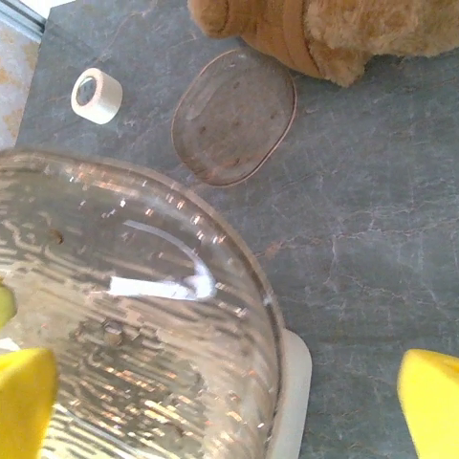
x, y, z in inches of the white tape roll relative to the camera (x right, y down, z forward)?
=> (-7.0, -6.6, 19.6)
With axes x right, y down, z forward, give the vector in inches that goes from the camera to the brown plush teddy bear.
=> (2.9, -5.6, 11.1)
